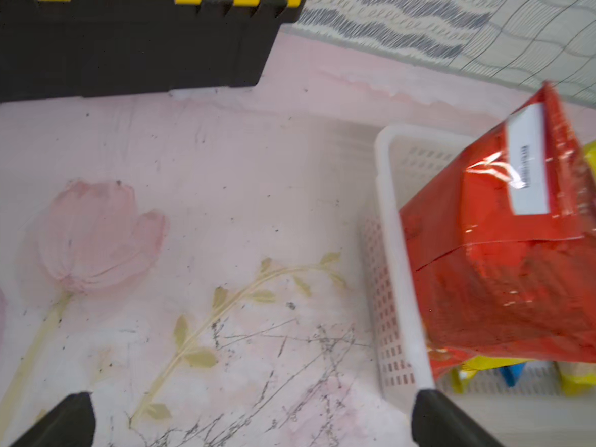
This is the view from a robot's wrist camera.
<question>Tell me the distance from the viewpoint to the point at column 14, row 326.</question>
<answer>about 24.2cm</answer>
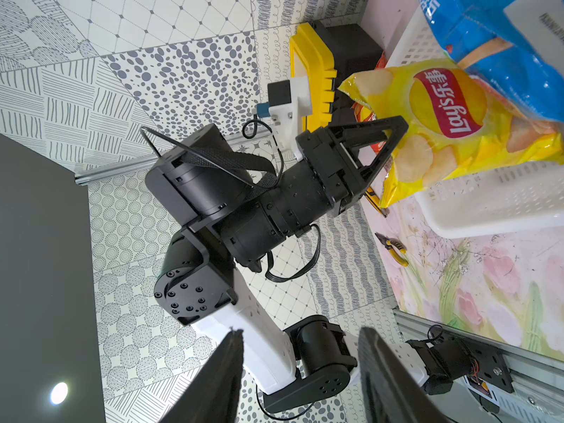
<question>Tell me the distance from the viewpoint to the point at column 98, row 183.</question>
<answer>about 90.1cm</answer>
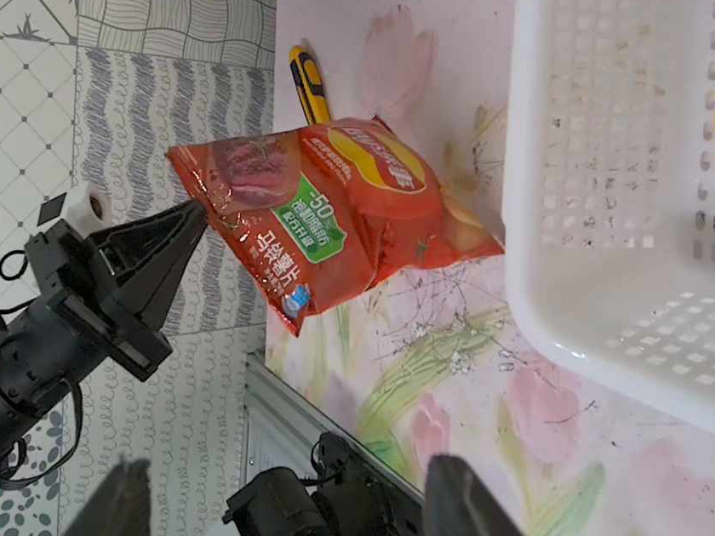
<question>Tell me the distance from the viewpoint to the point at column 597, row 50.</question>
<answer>about 34.6cm</answer>
